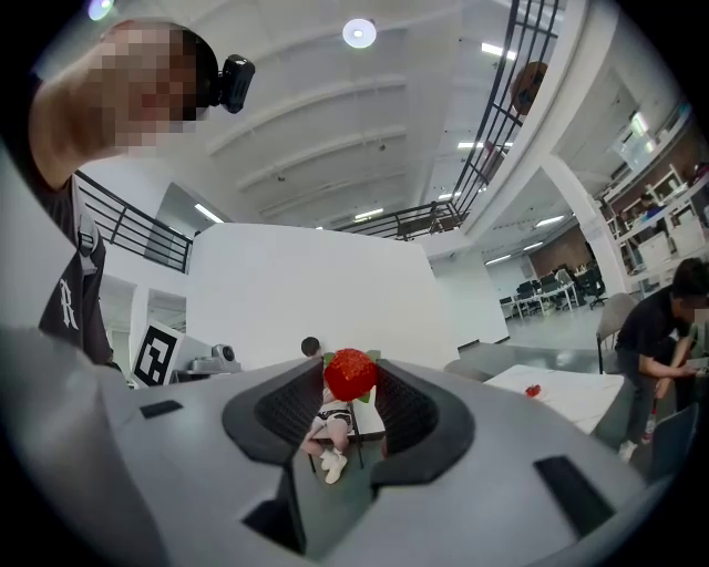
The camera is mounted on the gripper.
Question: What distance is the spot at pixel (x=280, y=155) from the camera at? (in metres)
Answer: Maybe 4.149 m.

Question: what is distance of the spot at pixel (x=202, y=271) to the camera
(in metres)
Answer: It's roughly 2.349 m from the lens.

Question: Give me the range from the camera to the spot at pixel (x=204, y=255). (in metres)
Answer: Looks like 2.456 m.

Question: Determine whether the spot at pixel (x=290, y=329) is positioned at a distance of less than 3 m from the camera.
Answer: Yes

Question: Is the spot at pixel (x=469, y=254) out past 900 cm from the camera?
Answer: No

